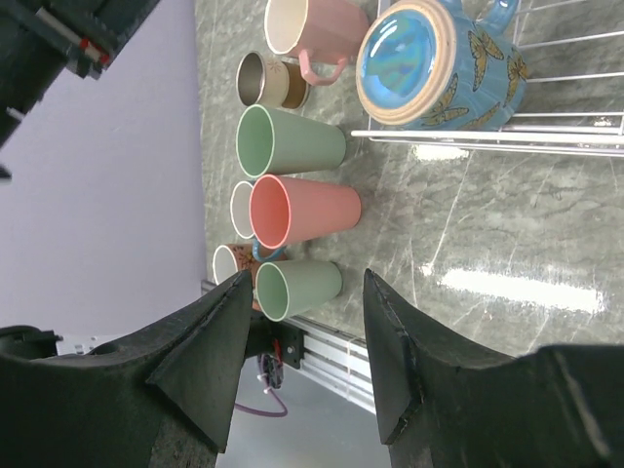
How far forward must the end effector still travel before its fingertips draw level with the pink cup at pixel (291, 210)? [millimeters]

Approx. 205 millimeters.

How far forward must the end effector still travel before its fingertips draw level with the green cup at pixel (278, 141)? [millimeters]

Approx. 275 millimeters.

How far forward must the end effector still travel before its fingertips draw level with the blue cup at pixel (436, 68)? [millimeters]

Approx. 151 millimeters.

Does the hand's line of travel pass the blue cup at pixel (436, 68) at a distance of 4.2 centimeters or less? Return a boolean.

False

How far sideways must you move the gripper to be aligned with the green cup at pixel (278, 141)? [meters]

0.043 meters to the left.

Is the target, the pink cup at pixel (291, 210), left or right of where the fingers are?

Left.

